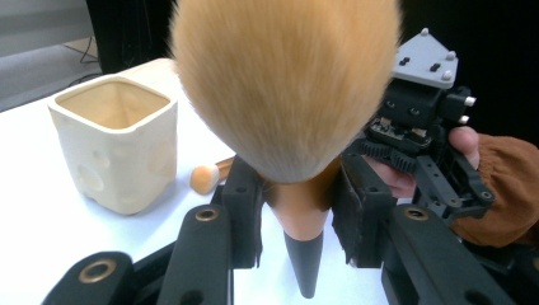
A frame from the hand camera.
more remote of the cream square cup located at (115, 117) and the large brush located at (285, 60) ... The cream square cup
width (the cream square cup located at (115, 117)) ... 100 mm
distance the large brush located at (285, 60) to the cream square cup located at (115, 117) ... 294 mm
